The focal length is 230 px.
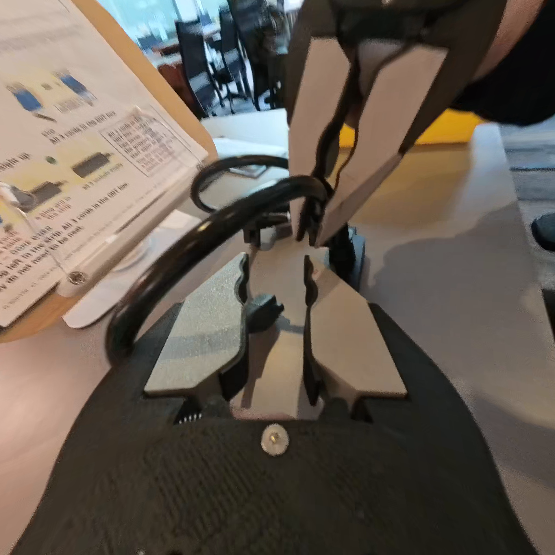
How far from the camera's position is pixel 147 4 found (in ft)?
13.615

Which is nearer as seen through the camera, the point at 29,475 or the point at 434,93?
the point at 434,93

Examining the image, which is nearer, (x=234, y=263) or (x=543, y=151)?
(x=234, y=263)

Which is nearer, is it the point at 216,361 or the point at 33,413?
the point at 216,361

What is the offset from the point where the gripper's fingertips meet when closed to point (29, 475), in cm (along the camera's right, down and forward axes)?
(-20.7, 18.0, 4.2)

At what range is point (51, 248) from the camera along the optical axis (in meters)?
0.203

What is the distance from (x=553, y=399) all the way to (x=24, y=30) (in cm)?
53.1

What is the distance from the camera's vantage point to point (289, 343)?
0.224m

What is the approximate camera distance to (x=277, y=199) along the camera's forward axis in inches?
3.35

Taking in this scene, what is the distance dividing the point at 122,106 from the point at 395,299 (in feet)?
1.207

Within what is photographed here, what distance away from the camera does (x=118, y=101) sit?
0.867 ft

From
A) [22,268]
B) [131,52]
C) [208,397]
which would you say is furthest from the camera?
[131,52]

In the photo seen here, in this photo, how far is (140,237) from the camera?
0.252 m

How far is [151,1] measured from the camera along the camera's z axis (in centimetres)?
418.2

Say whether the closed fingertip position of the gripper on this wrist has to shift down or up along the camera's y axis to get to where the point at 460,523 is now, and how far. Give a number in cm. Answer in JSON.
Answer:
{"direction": "down", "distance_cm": 5.6}

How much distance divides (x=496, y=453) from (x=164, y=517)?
20.6cm

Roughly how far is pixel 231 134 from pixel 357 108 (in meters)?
0.586

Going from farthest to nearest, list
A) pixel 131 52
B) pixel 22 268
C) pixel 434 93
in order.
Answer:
pixel 131 52, pixel 22 268, pixel 434 93

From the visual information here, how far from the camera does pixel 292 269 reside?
0.283 metres

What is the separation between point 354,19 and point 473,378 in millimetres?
238

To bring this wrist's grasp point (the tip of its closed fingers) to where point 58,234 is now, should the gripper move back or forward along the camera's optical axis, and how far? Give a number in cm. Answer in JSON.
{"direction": "forward", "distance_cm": 5.5}

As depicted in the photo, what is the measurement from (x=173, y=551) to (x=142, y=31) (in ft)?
21.499

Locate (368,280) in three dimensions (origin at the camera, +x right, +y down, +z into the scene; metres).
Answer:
(0.098, 0.003, 0.252)

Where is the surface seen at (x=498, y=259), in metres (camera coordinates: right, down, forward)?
(0.223, -0.018, 0.235)

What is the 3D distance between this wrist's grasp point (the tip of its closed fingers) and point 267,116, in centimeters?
67.8

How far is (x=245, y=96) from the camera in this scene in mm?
3477

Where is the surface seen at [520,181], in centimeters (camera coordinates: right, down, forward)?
(143.6, -56.9, 137.5)
